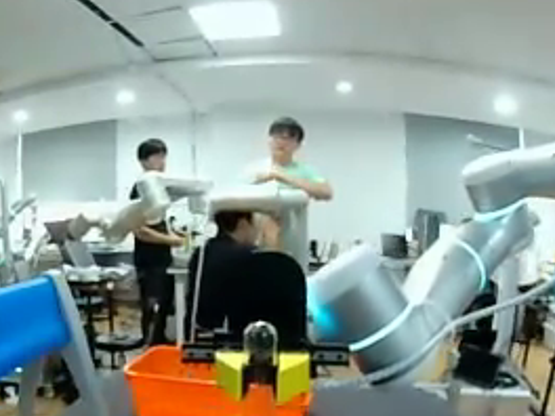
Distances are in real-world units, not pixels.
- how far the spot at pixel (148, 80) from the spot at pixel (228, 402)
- 414.9 cm.
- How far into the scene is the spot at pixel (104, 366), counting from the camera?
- 278.1 cm.
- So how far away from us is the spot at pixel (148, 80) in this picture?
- 425.3 cm.
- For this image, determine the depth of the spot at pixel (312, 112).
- 549.6 cm.
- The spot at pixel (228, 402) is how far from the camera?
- 60.2 cm.
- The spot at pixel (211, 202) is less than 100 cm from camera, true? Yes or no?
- No.
